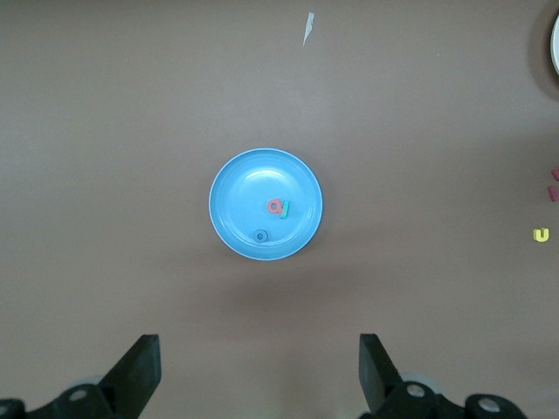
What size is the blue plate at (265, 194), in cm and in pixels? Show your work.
True size ≈ 19.7 cm
Edges: (265, 148), (265, 260)
Size in pixels = 260 - 148 = 112 px
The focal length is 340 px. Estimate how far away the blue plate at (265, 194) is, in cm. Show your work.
Distance = focal length × true size / size in pixels = 340 × 19.7 / 112 = 59.8 cm
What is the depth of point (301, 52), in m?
0.57
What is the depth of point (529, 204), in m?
0.61
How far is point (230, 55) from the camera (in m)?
0.57
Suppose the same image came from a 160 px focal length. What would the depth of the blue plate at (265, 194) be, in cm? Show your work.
Distance = focal length × true size / size in pixels = 160 × 19.7 / 112 = 28.1 cm
